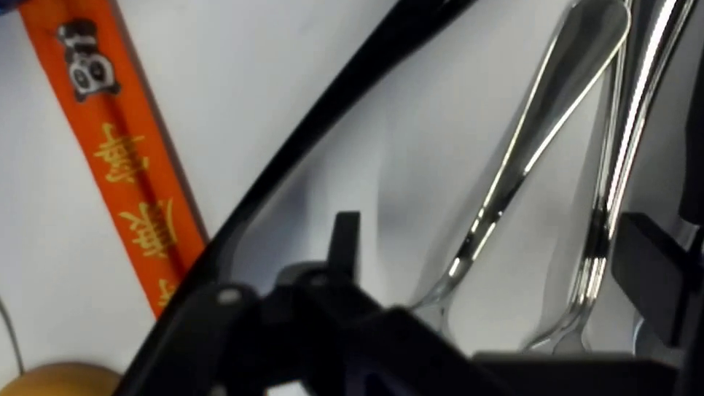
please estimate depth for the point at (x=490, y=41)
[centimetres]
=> approximately 16.4 cm
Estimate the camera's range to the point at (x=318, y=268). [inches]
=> approximately 4.9 in
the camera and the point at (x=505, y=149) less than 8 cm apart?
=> no
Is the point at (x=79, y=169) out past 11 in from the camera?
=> no
